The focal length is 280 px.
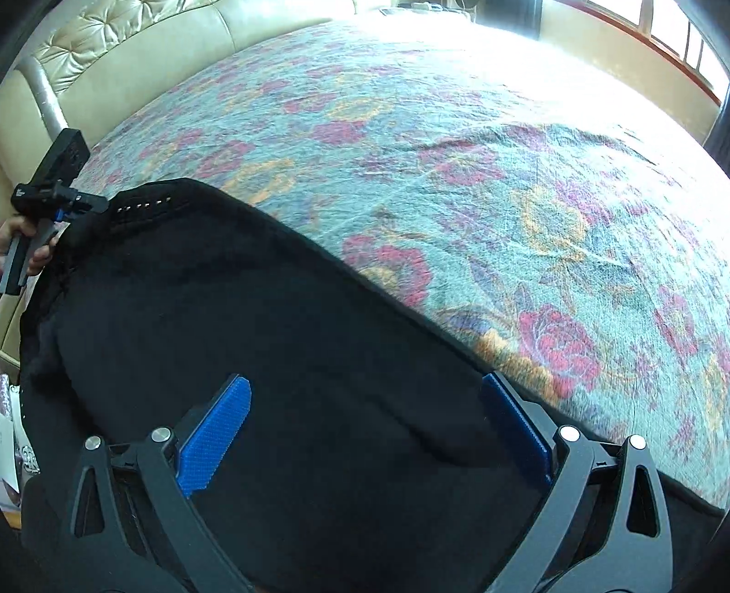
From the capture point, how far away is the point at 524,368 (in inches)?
5.59

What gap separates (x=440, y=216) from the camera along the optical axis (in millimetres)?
197

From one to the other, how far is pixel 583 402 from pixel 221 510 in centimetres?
22.4

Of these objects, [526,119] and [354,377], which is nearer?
[354,377]

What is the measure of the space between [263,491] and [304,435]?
0.139 ft

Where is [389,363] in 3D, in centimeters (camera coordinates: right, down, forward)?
(1.4, 3.7, 15.1)

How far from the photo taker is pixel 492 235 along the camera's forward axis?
185 mm

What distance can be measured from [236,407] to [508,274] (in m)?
0.173

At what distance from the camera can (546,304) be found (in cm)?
15.8

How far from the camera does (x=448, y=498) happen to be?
0.370 ft

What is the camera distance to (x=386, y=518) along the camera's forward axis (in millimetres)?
111

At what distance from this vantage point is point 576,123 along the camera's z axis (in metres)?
0.264

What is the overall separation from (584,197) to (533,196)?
0.218 ft

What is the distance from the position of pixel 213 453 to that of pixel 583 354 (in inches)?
7.98

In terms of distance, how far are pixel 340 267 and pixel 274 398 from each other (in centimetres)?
8.9

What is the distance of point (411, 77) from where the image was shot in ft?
1.097

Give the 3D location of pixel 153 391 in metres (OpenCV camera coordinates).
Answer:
(-0.150, 0.067, 0.151)

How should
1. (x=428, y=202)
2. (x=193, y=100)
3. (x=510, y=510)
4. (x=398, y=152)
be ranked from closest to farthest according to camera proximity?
(x=510, y=510) → (x=428, y=202) → (x=398, y=152) → (x=193, y=100)

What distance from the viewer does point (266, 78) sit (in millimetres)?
415

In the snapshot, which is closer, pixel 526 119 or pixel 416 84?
pixel 526 119

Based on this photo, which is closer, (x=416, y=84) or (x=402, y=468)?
(x=402, y=468)

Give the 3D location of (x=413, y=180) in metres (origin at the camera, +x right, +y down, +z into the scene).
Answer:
(0.040, -0.095, 0.218)

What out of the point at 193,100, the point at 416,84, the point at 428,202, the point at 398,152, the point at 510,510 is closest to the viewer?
the point at 510,510
